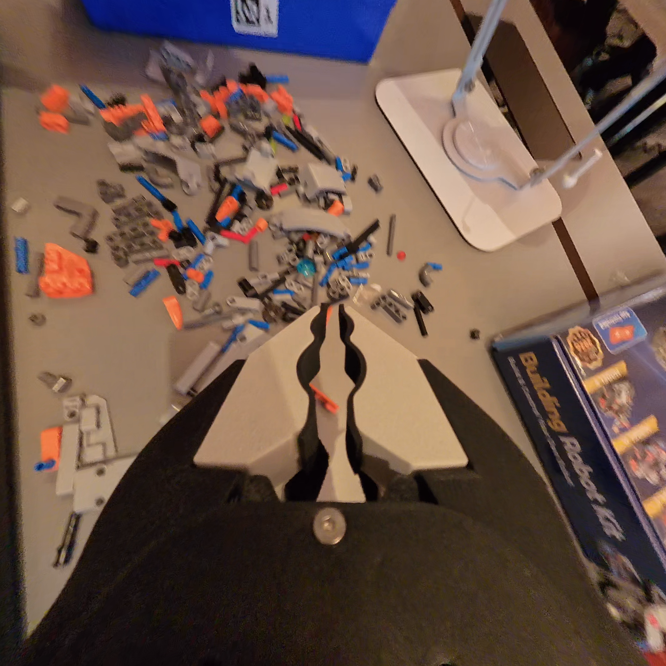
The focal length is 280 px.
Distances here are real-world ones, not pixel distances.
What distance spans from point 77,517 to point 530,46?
750mm

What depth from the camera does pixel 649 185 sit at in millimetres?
1821

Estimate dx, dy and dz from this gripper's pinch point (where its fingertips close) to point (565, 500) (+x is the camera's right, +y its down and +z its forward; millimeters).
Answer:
(191, 152, 78)

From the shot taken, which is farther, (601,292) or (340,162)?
(601,292)

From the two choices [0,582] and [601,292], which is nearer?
[0,582]

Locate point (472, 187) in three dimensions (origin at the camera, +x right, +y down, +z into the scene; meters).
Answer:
(0.154, -0.161, 0.309)

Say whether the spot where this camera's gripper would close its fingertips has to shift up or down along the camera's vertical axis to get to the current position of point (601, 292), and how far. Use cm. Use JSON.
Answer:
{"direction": "up", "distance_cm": 3.1}

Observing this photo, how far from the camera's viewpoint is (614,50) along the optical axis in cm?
159.0

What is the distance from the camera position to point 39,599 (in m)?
0.147

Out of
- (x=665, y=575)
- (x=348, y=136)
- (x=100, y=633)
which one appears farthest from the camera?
(x=348, y=136)

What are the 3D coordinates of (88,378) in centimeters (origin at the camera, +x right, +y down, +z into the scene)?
(-15.6, 2.9, 17.8)

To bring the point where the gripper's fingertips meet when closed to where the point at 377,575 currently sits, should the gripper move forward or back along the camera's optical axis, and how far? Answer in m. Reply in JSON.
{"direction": "back", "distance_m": 0.109}

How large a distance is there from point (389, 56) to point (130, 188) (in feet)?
1.104

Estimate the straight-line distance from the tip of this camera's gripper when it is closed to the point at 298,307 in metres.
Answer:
0.079

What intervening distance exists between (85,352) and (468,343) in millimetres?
295

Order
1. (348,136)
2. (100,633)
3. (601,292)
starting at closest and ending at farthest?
1. (100,633)
2. (348,136)
3. (601,292)

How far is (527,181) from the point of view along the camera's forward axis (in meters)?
0.322

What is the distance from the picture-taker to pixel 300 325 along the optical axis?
0.113m

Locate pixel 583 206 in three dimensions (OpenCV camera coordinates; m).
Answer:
(0.319, -0.162, 0.357)

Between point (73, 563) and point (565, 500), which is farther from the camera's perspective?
point (565, 500)

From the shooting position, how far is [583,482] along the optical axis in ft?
0.693

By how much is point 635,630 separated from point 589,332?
17.2 cm

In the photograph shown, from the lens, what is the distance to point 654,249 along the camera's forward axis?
0.371m

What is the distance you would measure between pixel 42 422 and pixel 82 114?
228 mm

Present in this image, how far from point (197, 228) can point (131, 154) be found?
80mm

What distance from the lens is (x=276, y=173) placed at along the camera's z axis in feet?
0.825

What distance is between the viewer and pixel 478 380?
250mm
